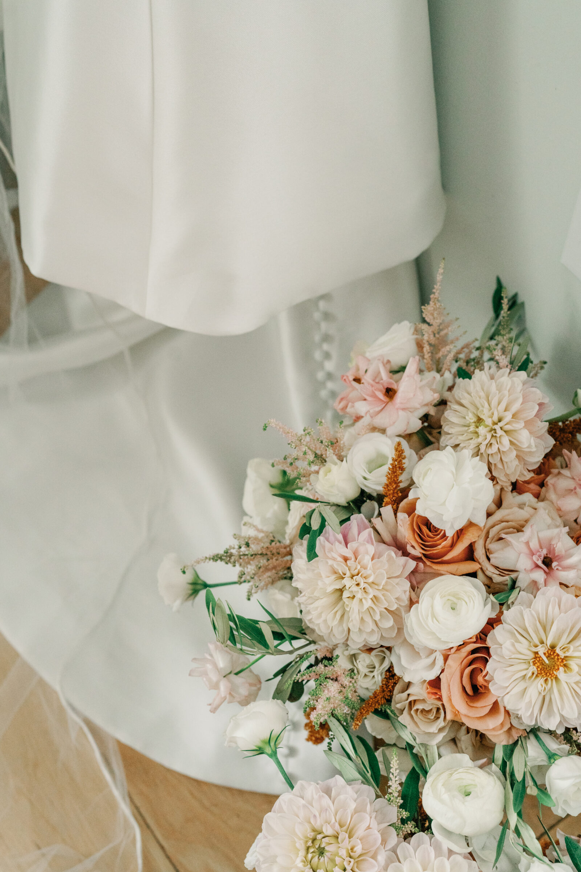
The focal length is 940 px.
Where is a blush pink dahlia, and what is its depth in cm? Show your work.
Location: (353, 586)
Edges: (323, 532), (384, 644)
Apparent span = √((384 - 323)² + (644 - 532)²) = 128 px
Physical span ≈ 7.9 cm
Depth = focal length × physical span / apparent span = 940 × 7.9 / 128 = 58.0 cm
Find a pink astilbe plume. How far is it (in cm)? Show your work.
Location: (439, 334)
Edges: (442, 261), (443, 372)
Apparent span = √((443 - 442)² + (372 - 261)²) = 111 px
Physical span ≈ 8.2 cm
Depth = focal length × physical span / apparent span = 940 × 8.2 / 111 = 69.4 cm
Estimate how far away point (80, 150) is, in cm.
71.0
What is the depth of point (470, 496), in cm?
56.9
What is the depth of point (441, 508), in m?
0.570
